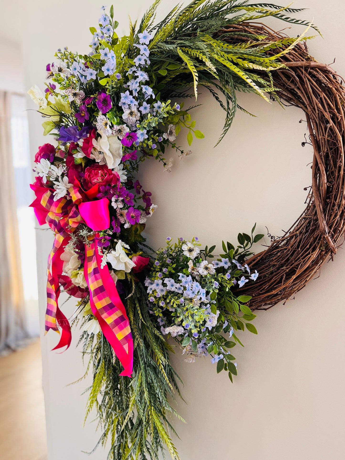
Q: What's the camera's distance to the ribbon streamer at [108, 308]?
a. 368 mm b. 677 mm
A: b. 677 mm
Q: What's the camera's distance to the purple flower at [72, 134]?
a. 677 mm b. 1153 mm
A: a. 677 mm
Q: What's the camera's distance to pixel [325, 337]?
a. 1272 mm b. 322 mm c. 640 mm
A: c. 640 mm
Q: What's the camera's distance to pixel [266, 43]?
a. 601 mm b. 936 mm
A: a. 601 mm
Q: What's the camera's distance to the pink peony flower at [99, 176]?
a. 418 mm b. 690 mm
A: b. 690 mm
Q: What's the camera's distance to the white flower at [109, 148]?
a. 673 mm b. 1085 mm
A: a. 673 mm
